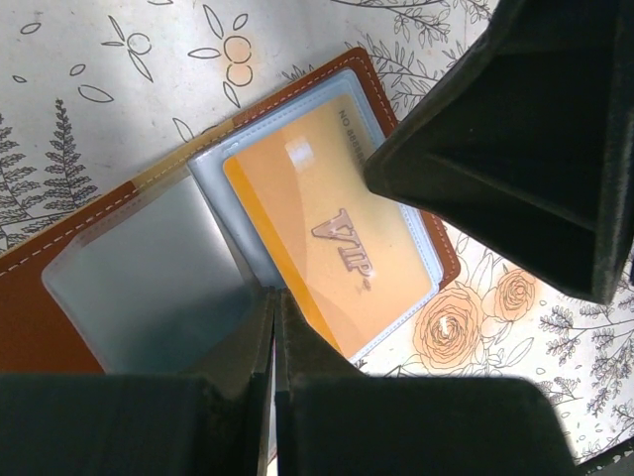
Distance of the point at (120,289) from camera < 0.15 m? yep
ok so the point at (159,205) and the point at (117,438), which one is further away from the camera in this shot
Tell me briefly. The point at (159,205) is further away.
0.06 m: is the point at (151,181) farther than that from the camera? yep
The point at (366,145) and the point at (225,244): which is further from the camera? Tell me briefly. The point at (366,145), it's more distant.
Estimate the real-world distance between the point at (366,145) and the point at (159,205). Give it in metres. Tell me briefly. Roughly 0.07 m in a straight line.
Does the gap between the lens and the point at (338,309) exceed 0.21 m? nope
